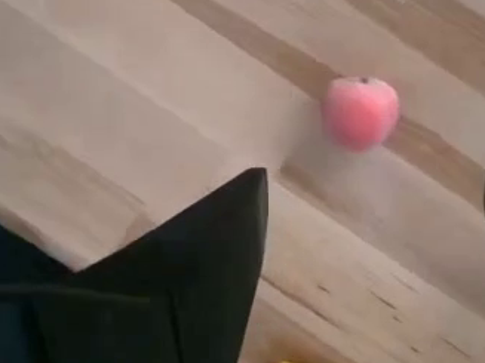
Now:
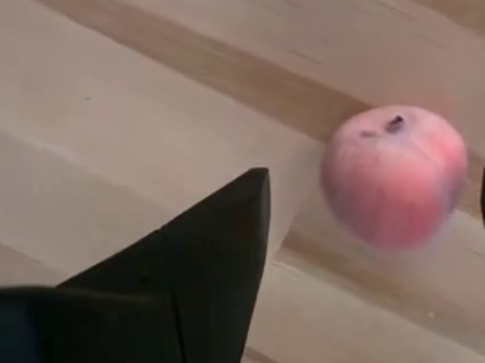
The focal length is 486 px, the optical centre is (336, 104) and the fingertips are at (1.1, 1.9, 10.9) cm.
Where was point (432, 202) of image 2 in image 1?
[378, 122]
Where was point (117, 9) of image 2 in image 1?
[213, 7]
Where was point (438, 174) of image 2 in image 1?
[385, 107]
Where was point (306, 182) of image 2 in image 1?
[303, 125]
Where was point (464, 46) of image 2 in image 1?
[403, 51]
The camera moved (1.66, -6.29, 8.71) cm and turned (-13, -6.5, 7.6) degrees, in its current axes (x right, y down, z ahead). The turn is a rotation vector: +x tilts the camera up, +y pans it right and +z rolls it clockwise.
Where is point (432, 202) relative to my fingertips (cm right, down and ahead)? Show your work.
Same point in image 1: (378, 122)
Lens distortion: small
With the camera's turn undone = (378, 122) rotated by (13, 6.5, -7.6) degrees = (430, 0)
Parallax in y = 0 - 202 = -202 px
Pixels from centre = 0 - 104 = -104 px
Depth = (focal length * move down - pixels from centre * move ahead) / parallax = (486 * (-6.29) - (-104) * 8.71) / (-202) = (-3056.94 - (-905.84)) / (-202) = -2151.1 / (-202) = 10.6 cm
Right of the camera = (x - centre x) * depth / focal length = (432 - 336) * 10.6 / 486 = 2.1 cm
Down from the camera = (y - centre y) * depth / focal length = (202 - 104) * 10.6 / 486 = 2.1 cm
From the fingertips = (right, down, depth) - fingertips = (2.1, 2.1, 10.6) - (1.1, 1.9, 10.9) = (1.0, 0.2, -0.3) cm
Would closing now pinch that exact spot? yes
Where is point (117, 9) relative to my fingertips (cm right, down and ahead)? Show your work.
Same point in image 1: (213, 7)
Lens distortion: small
With the camera's turn undone = (213, 7) rotated by (13, 6.5, -7.6) degrees = (244, -96)
Parallax in x = 244 - 117 = 127 px
Pixels from centre = 244 - 336 = -92 px
Depth = (focal length * move right - pixels from centre * move ahead) / parallax = (486 * 1.66 - (-92) * 8.71) / 127 = (806.76 - (-801.32)) / 127 = 1608.08 / 127 = 12.7 cm
Right of the camera = (x - centre x) * depth / focal length = (117 - 336) * 12.7 / 486 = -5.7 cm
Down from the camera = (y - centre y) * depth / focal length = (9 - 104) * 12.7 / 486 = -2.5 cm
From the fingertips = (right, down, depth) - fingertips = (-5.7, -2.5, 12.7) - (1.1, 1.9, 10.9) = (-6.8, -4.4, 1.8) cm
Would closing now pinch that exact spot? no
